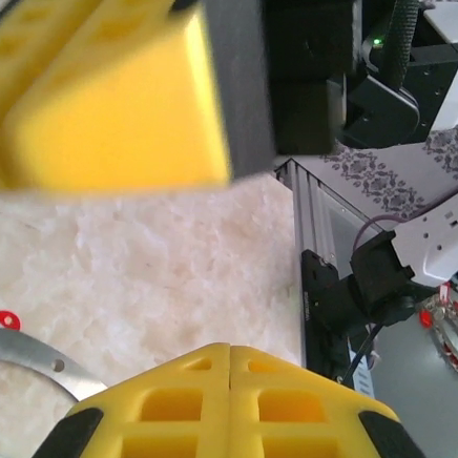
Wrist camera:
Suppose two copies of the red-tagged key at <1, 317> slid sideways at the same speed in opposite directions. Which way, left or right, is the one that exits the photo first going?
(a) left
(b) right
a
To measure how far the red-tagged key at <1, 317> is from the gripper, holding the tape's zero end at the gripper, which way would the tape run as seen from the camera, right or left?
(a) right
(b) left
b
